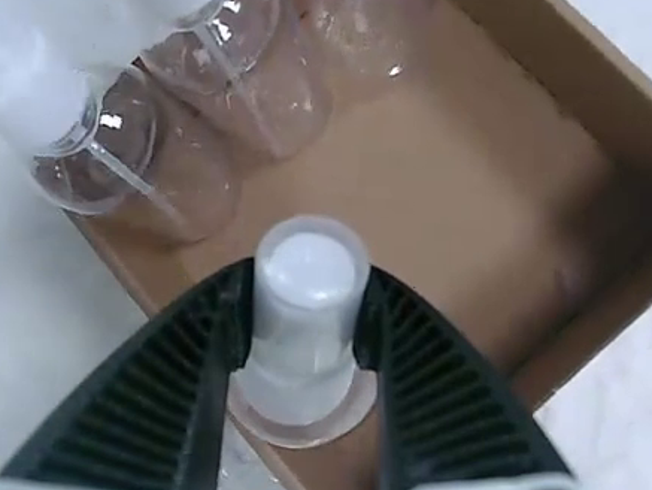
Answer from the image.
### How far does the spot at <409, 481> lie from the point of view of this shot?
0.086 meters.

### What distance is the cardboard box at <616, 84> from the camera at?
0.205 meters.

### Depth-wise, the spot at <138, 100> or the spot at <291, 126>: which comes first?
The spot at <138, 100>.

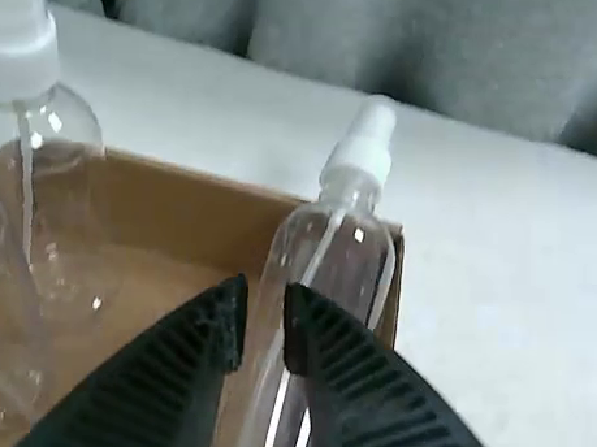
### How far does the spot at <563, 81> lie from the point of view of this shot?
0.341 meters.

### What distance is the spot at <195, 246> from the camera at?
0.263 meters.

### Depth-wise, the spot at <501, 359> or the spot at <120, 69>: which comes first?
The spot at <501, 359>.

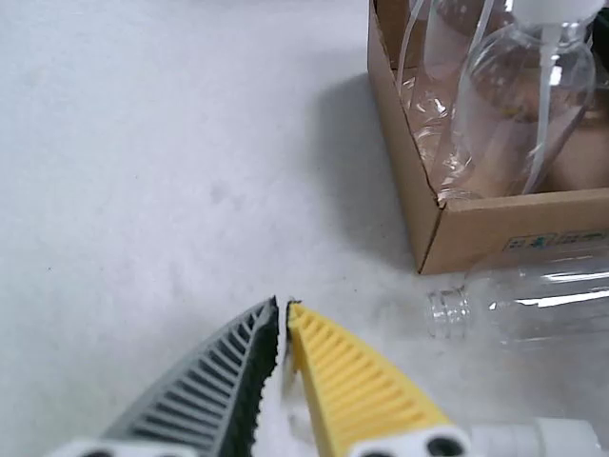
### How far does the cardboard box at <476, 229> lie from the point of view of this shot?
0.160 meters.

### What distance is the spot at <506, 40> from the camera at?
0.135 meters.

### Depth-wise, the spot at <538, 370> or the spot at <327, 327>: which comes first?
The spot at <327, 327>.

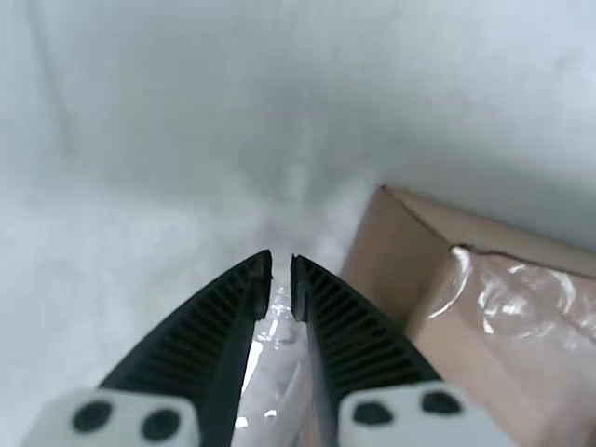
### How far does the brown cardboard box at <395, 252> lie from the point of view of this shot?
0.143 meters.

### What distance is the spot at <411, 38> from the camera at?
0.144 meters.

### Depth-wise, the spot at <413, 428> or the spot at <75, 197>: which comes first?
The spot at <413, 428>.

